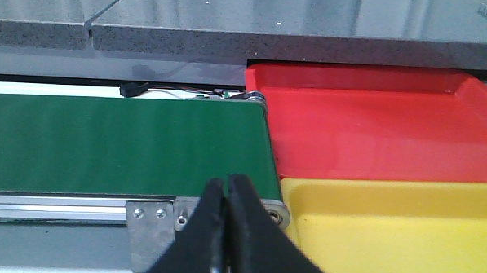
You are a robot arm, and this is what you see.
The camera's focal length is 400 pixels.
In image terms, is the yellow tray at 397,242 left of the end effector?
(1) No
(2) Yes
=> (1)
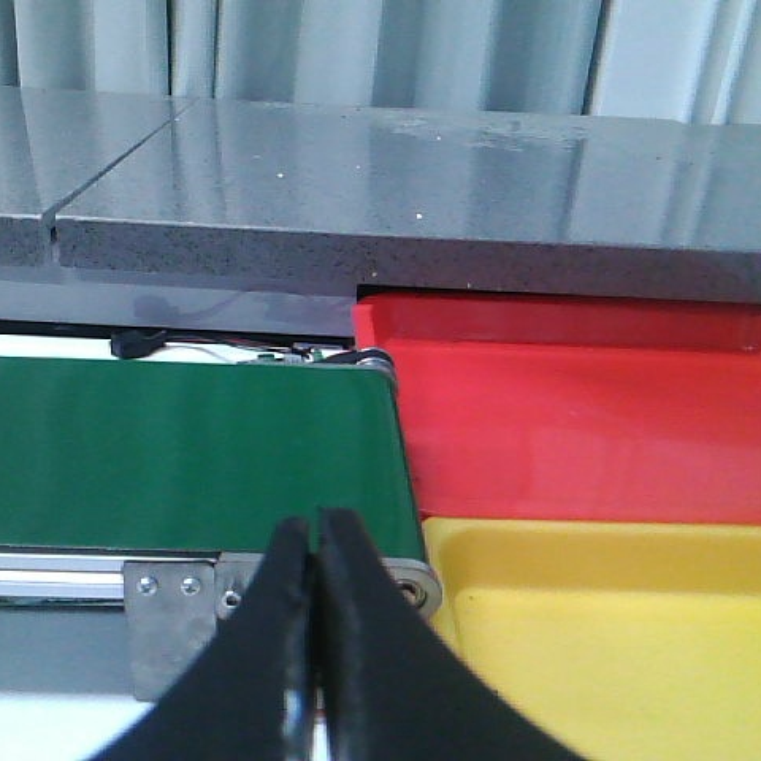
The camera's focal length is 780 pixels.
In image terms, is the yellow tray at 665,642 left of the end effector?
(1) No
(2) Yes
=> (1)
